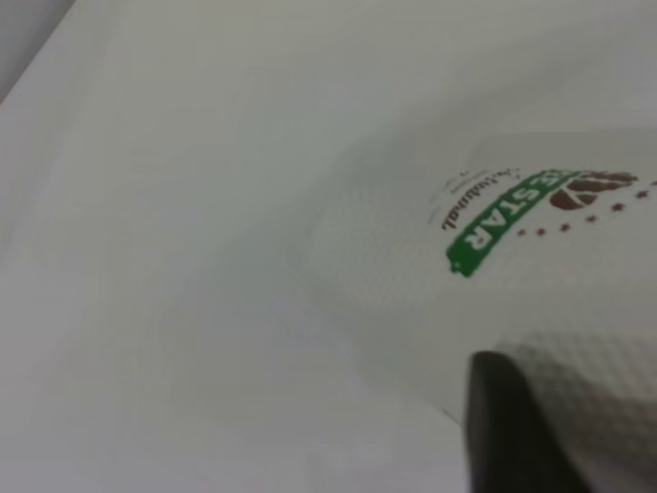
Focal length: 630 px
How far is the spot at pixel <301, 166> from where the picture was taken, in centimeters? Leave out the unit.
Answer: 25.9
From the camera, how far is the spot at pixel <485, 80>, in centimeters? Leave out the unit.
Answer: 21.5
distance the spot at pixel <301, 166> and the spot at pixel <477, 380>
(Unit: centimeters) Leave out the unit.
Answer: 15.9
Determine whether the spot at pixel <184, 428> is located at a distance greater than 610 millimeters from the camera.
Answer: no
